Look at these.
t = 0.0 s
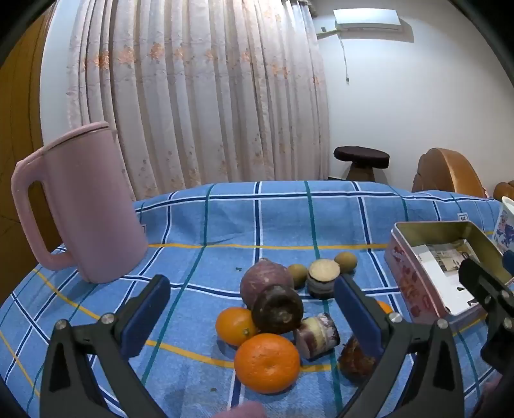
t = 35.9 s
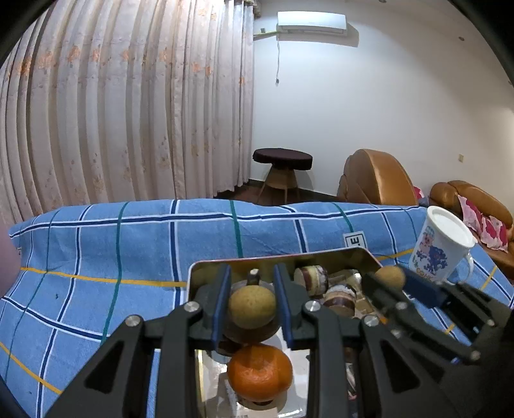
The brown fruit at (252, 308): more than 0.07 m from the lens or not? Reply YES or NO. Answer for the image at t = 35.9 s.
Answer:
YES
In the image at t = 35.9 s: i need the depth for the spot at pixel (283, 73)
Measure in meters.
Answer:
1.846 m
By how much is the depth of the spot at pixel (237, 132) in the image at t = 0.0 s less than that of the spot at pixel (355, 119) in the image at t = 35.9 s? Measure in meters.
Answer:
0.641 m
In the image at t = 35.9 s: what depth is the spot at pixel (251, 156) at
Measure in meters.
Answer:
2.414 m
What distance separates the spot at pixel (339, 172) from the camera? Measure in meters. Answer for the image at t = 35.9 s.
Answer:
2.198 m
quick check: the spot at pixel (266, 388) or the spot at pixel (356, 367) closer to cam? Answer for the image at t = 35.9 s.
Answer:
the spot at pixel (356, 367)
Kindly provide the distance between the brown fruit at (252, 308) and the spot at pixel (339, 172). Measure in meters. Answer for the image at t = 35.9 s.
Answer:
2.445 m
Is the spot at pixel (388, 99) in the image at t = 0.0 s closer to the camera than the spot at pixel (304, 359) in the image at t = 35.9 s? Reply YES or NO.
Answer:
NO
